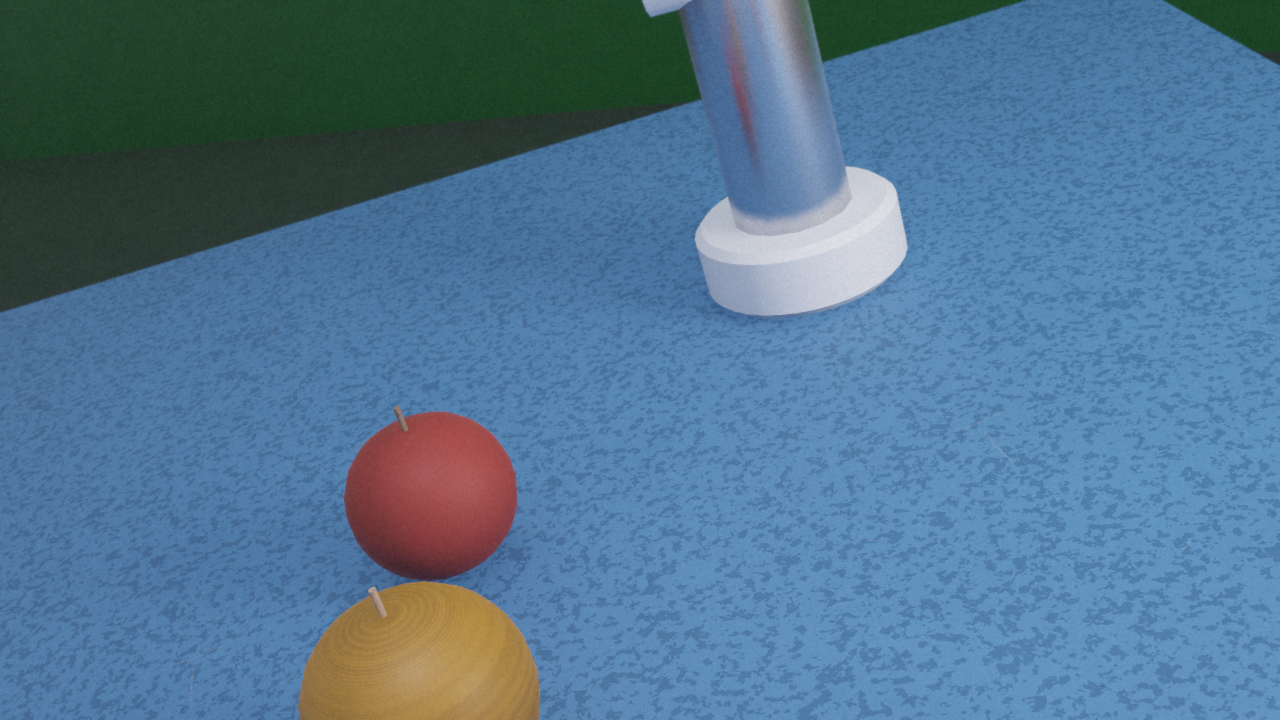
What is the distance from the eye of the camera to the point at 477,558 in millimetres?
589

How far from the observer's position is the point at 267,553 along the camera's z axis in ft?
2.168

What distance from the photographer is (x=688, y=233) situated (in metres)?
0.835

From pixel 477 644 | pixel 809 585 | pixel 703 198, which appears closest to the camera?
pixel 477 644

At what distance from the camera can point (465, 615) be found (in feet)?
1.544

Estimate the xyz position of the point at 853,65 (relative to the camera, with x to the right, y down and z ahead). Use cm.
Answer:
(13.9, -19.2, 99.7)

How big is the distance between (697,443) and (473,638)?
20.0cm

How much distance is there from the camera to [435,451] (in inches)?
22.71

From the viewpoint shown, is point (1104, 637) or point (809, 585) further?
point (809, 585)

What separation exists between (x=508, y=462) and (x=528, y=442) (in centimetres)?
8.4

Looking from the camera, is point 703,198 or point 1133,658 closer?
point 1133,658

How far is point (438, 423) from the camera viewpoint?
0.590 metres

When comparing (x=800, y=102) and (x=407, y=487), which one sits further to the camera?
(x=800, y=102)

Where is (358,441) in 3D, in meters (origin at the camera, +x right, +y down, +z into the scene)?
(-0.134, 0.039, 0.728)

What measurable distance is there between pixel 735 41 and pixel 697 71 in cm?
3.1

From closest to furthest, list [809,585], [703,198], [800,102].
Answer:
[809,585] < [800,102] < [703,198]

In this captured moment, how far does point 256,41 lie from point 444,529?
3.015m

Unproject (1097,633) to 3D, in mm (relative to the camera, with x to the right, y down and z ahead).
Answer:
(144, 86, 481)

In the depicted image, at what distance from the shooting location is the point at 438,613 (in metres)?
0.468

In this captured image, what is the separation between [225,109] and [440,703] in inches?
129.57

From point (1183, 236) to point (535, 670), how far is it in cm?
37.3

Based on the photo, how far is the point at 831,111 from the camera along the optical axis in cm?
70.8

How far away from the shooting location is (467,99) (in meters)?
3.203
